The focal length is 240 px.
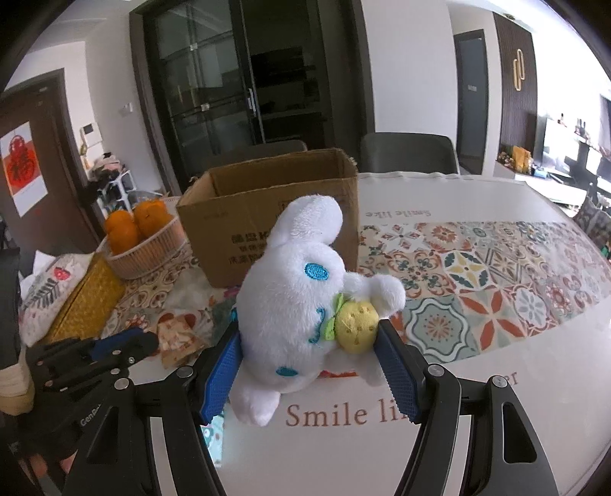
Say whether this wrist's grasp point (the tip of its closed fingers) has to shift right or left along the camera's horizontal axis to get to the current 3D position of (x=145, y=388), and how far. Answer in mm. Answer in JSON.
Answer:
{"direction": "left", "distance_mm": 63}

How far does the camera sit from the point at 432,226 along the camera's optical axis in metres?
0.42

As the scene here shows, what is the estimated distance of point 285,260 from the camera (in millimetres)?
106

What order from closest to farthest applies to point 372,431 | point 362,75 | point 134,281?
point 372,431 → point 134,281 → point 362,75

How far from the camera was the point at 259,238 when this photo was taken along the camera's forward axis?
11.59 inches

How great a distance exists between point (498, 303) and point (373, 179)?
0.47m

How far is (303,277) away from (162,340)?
0.833 ft

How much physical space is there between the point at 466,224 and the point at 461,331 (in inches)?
10.93

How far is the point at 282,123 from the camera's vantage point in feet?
9.26

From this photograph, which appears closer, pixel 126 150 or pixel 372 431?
pixel 372 431

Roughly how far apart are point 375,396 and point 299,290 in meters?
0.18

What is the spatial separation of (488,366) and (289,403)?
23.3 centimetres

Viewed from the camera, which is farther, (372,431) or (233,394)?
(372,431)

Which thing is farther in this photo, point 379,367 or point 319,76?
point 319,76

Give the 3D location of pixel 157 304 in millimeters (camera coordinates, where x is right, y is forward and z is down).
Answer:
(-262, 344, 72)

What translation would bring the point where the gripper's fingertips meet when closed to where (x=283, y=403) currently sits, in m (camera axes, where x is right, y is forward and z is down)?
(-0.028, 0.084, 0.110)

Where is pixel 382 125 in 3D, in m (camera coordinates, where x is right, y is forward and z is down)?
(0.457, 1.227, -0.851)

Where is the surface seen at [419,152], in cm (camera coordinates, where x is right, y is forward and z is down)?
(37.8, 67.9, -37.8)

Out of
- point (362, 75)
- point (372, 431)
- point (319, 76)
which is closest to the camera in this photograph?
point (372, 431)

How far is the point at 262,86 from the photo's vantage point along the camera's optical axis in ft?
8.41

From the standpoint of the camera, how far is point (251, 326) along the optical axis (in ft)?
0.33

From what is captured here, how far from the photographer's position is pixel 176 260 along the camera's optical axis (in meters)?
0.44

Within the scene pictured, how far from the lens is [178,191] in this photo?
1.62m

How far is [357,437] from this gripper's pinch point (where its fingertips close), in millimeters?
146

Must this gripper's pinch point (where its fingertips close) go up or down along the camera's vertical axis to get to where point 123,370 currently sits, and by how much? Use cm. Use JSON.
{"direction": "down", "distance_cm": 3.0}

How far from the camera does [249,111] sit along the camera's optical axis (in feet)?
4.19

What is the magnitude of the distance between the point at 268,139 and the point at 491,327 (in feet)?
11.08
